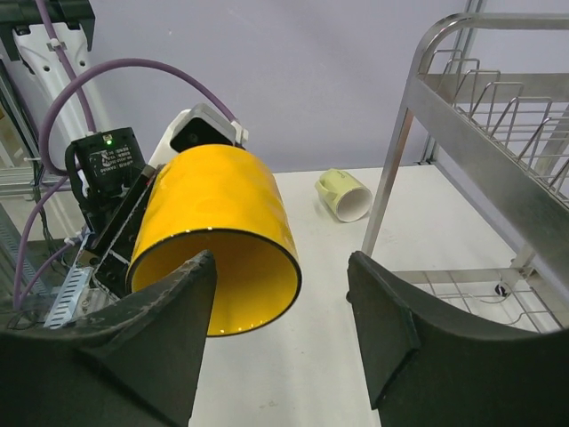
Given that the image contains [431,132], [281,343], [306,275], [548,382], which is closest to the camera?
[548,382]

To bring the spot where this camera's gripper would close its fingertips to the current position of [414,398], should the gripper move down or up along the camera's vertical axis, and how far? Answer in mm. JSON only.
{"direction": "down", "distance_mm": 22}

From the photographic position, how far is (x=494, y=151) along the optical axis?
210mm

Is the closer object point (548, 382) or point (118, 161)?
point (548, 382)

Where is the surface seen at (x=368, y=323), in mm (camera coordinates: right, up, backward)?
(27, -35, -112)

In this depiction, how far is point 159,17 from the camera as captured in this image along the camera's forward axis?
69.3 centimetres

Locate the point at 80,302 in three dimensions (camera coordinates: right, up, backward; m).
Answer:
(-0.332, -0.140, -0.553)

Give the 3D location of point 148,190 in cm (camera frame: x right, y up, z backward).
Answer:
(-10.3, 1.9, -26.0)

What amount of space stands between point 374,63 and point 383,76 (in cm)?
4.0

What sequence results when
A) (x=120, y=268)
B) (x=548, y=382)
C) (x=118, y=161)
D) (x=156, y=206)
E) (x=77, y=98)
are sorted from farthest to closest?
1. (x=77, y=98)
2. (x=118, y=161)
3. (x=120, y=268)
4. (x=156, y=206)
5. (x=548, y=382)

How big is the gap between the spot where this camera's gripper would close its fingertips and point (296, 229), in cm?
55.5

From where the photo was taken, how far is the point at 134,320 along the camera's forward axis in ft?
0.242

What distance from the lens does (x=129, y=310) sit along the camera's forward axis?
82 mm

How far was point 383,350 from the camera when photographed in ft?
0.314

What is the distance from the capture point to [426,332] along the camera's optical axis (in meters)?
0.067

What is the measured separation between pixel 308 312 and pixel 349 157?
0.542 m

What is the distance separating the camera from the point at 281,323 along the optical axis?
1.744 ft

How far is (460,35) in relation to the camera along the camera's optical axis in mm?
783

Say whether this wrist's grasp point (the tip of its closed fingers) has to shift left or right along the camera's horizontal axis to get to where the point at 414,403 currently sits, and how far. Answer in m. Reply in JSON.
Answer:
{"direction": "right", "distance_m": 0.029}

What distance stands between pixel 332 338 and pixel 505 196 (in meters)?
0.372

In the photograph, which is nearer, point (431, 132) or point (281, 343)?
point (431, 132)

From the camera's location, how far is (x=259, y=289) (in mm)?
199

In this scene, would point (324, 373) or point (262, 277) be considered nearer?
point (262, 277)

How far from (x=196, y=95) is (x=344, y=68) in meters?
0.352

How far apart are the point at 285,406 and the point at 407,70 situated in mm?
772

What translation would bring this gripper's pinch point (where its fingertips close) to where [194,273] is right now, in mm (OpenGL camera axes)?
(-28, -1, 37)

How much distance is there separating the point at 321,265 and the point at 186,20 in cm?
56.5
